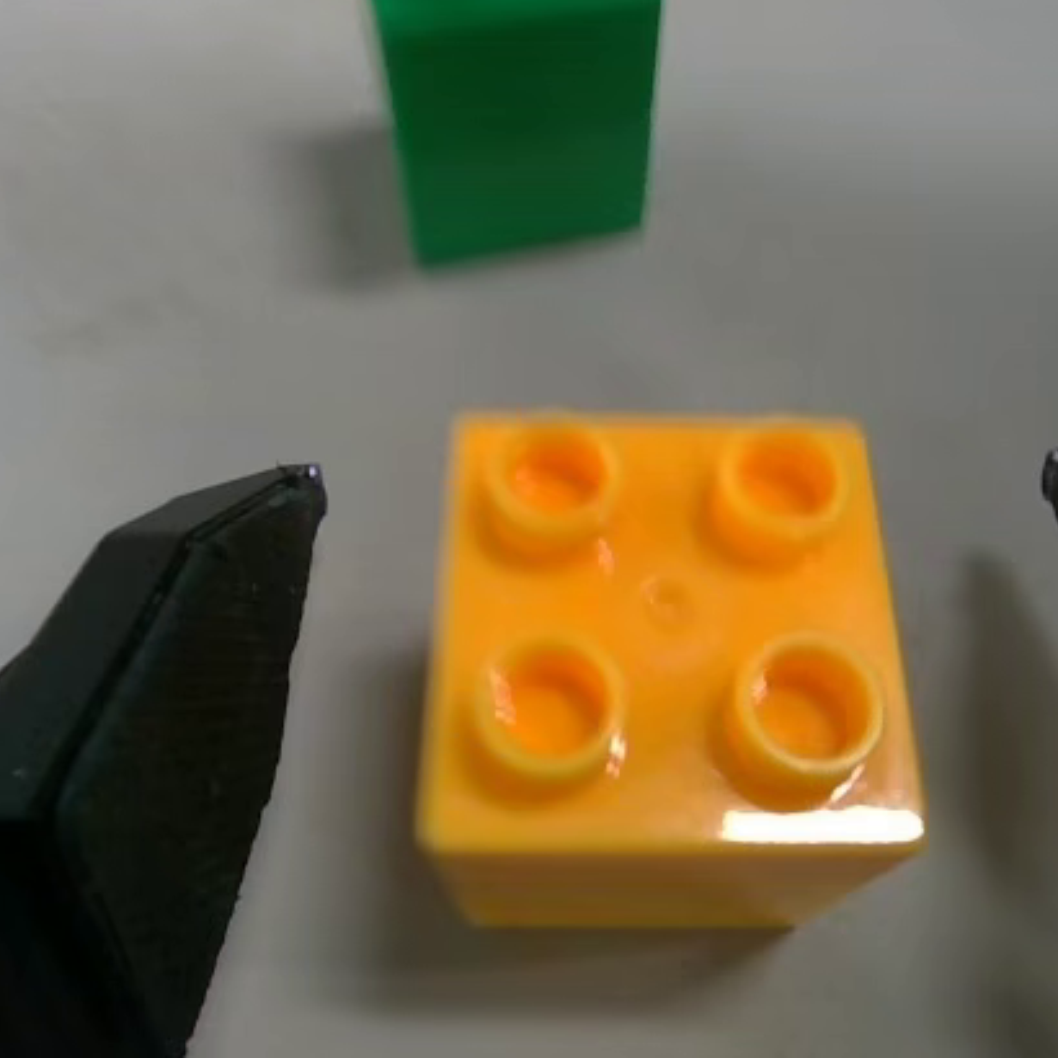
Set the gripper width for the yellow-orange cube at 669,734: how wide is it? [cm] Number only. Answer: 3.5
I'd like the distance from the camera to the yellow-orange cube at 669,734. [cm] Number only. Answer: 7.2
